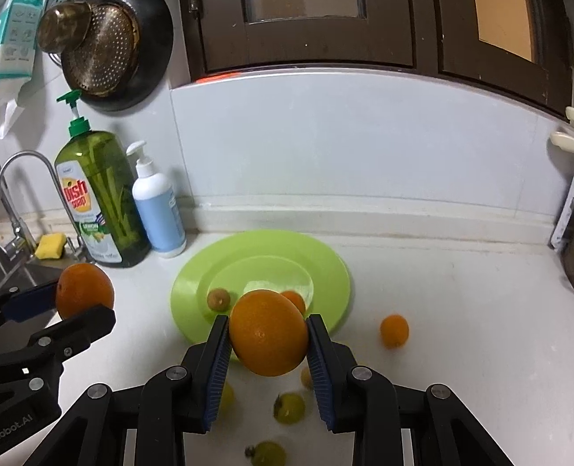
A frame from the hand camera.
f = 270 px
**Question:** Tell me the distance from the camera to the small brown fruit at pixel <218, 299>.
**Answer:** 29.1 cm.

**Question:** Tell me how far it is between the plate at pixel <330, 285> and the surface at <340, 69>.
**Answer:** Roughly 29.8 cm in a straight line.

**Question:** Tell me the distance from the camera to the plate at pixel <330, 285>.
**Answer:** That's 31.7 cm.

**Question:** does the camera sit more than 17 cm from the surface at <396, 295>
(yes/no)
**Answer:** Yes.

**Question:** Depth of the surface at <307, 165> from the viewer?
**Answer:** About 38.8 cm.

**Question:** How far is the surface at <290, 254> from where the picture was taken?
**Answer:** Roughly 37.9 cm from the viewpoint.

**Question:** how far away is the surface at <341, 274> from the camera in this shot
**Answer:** About 32.6 cm from the camera.

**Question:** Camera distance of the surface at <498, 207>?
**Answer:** The camera is 37.1 cm from the surface at <498, 207>.

